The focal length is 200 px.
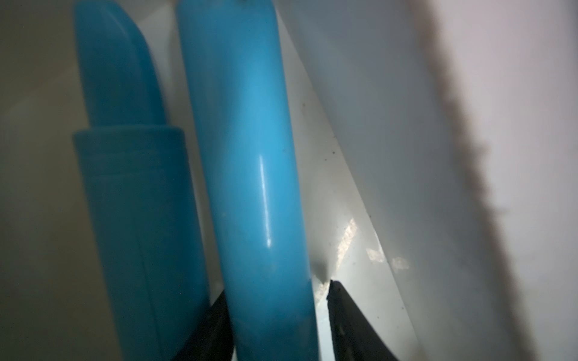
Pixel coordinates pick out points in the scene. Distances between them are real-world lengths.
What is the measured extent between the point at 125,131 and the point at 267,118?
0.05m

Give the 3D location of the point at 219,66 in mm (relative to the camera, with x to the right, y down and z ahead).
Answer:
(-20, -32, 62)

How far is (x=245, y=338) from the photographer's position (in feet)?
0.23

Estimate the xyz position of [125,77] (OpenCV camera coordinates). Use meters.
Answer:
(-0.059, -0.035, 0.074)

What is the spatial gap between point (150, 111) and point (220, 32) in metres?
0.04

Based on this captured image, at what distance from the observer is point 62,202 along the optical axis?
0.295 feet

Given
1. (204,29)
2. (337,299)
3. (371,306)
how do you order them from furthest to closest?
1. (371,306)
2. (337,299)
3. (204,29)

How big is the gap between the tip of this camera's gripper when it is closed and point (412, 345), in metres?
0.08

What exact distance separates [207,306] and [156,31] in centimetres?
11.0

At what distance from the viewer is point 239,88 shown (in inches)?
2.48

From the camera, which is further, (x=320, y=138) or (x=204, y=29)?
(x=320, y=138)

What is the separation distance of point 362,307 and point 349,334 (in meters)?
0.04

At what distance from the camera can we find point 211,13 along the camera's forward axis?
6.1 cm

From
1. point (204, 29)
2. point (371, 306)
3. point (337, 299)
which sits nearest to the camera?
point (204, 29)

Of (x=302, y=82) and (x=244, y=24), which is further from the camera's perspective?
(x=302, y=82)

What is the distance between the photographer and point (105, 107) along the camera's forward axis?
72 millimetres

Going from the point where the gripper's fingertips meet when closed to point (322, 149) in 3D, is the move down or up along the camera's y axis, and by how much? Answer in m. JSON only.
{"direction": "up", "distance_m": 0.063}

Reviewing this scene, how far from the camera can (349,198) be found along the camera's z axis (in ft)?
0.33

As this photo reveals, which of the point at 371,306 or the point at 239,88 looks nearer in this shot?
the point at 239,88

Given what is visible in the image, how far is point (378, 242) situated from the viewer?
0.10 metres

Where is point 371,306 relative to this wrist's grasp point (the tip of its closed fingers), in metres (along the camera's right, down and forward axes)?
(0.045, 0.013, 0.011)

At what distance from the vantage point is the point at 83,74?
0.07 metres

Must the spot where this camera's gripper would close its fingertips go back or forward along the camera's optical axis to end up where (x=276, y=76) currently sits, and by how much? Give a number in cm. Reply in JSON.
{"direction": "back", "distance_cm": 2.7}

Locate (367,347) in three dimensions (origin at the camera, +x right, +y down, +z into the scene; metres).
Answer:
(0.024, 0.047, 0.060)

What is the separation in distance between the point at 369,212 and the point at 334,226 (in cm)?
1.9

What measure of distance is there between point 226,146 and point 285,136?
0.066 feet

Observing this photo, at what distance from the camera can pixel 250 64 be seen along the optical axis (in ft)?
0.21
